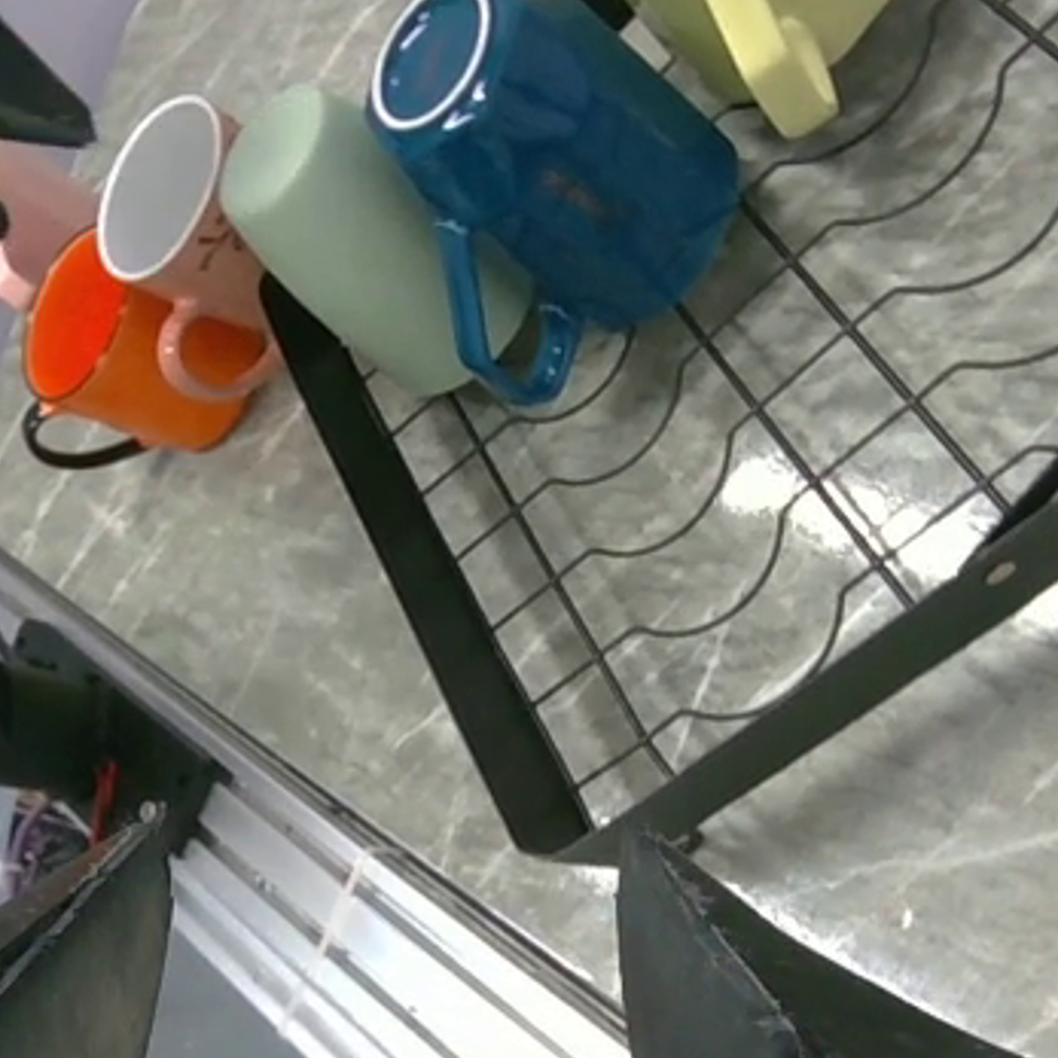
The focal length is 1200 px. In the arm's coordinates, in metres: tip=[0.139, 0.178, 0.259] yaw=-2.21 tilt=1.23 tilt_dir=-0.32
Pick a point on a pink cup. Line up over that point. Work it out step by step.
Pink cup: at (172, 242)
Going straight down, the gripper lands at: (1021, 928)
Gap right in the picture: about -0.291 m
Gap up in the picture: about 0.301 m
Picture right, in the arm's axes = (cos(yaw), sin(yaw)) = (cos(-2.21), sin(-2.21)) = (-0.597, -0.803)
Picture up, in the arm's axes = (-sin(yaw), cos(yaw)) = (0.803, -0.597)
Move = gap right * picture right + gap up * picture up = -0.291 * (-0.597, -0.803) + 0.301 * (0.803, -0.597) = (0.415, 0.054) m
Goal = tip + move = (0.139, 0.178) + (0.415, 0.054) = (0.554, 0.232) m
Length of the move = sqrt(0.415^2 + 0.054^2) = 0.418 m
Lined up before moving (within 0.02 m)? 0.418 >= 0.02, so no
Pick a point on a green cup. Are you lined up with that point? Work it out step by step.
Green cup: at (321, 202)
Going straight down, the gripper lands at: (1021, 928)
Gap right in the picture: about -0.153 m
Gap up in the picture: about 0.234 m
Picture right, in the arm's axes = (cos(yaw), sin(yaw)) = (cos(-2.21), sin(-2.21)) = (-0.597, -0.803)
Picture up, in the arm's axes = (-sin(yaw), cos(yaw)) = (0.803, -0.597)
Move = gap right * picture right + gap up * picture up = -0.153 * (-0.597, -0.803) + 0.234 * (0.803, -0.597) = (0.279, -0.017) m
Goal = tip + move = (0.139, 0.178) + (0.279, -0.017) = (0.418, 0.161) m
Length of the move = sqrt(0.279^2 + (-0.017)^2) = 0.280 m
Lined up (within 0.02 m)? 0.280 >= 0.02, so no
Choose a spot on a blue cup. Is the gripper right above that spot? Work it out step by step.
Blue cup: at (544, 141)
Going straight down, the gripper lands at: (1021, 928)
Gap right in the picture: about -0.075 m
Gap up in the picture: about 0.225 m
Picture right, in the arm's axes = (cos(yaw), sin(yaw)) = (cos(-2.21), sin(-2.21)) = (-0.597, -0.803)
Picture up, in the arm's axes = (-sin(yaw), cos(yaw)) = (0.803, -0.597)
Move = gap right * picture right + gap up * picture up = -0.075 * (-0.597, -0.803) + 0.225 * (0.803, -0.597) = (0.225, -0.074) m
Goal = tip + move = (0.139, 0.178) + (0.225, -0.074) = (0.364, 0.104) m
Length of the move = sqrt(0.225^2 + (-0.074)^2) = 0.237 m
Lined up (within 0.02 m)? 0.237 >= 0.02, so no
